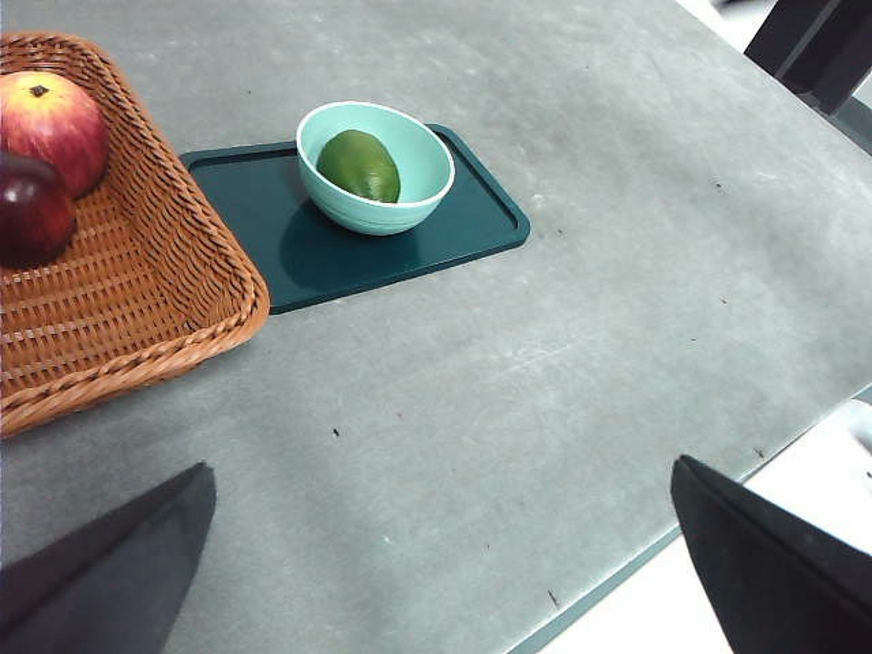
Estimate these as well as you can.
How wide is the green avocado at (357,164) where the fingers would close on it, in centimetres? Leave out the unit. 6.3
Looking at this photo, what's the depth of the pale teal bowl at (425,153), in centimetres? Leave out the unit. 50.1
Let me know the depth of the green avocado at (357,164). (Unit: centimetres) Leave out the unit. 45.8
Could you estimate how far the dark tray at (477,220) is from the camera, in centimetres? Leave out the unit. 54.1
